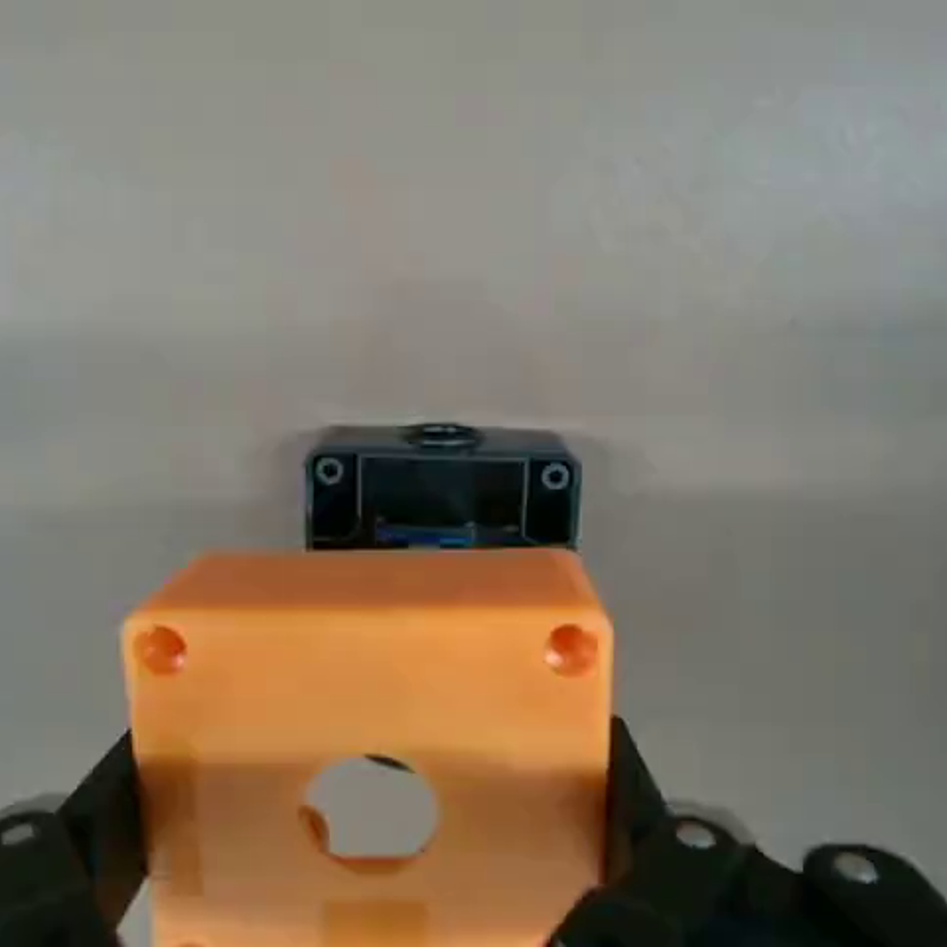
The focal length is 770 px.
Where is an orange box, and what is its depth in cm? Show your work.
Position in the image: (277, 665)
Opposite edges: (135, 748), (608, 748)
Span in the image = 608 - 135 = 473 px
Real span ≈ 7.5 cm
Distance from the camera = focal length · real span / span in the image = 770 · 7.5 / 473 = 12.2 cm
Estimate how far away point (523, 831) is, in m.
0.121
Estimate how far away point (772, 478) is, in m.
0.224
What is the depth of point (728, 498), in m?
0.226
